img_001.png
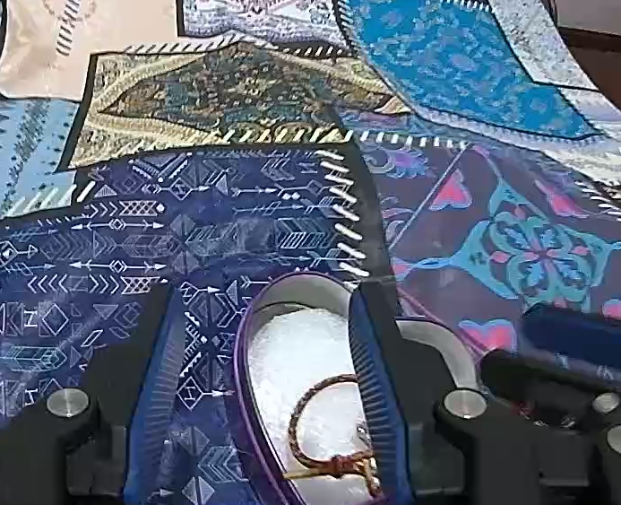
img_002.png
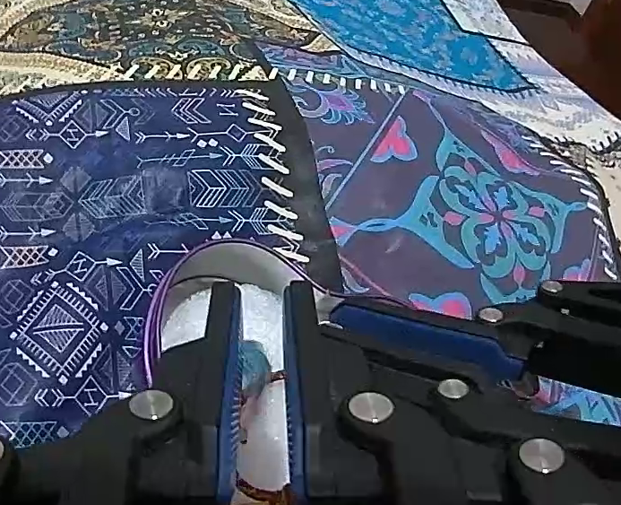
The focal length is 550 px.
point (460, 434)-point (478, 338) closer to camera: Point (460, 434)
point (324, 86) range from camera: 10.6 in
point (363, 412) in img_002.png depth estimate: 3.2 in
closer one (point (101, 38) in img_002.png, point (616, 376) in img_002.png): Point (616, 376) in img_002.png
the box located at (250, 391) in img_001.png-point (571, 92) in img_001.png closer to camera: The box located at (250, 391) in img_001.png
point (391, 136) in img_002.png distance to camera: 10.3 in
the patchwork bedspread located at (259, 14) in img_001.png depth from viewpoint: 19.8 in
